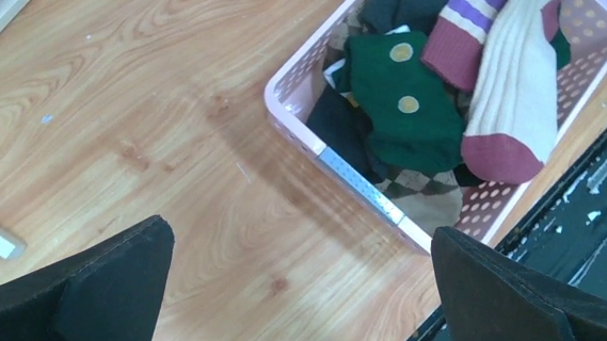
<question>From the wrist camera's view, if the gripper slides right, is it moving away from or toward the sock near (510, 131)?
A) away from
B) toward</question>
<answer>B</answer>
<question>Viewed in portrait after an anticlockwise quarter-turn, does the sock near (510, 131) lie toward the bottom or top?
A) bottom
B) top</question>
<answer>B</answer>
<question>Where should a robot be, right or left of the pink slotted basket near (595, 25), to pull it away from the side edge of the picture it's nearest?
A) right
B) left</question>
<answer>B</answer>
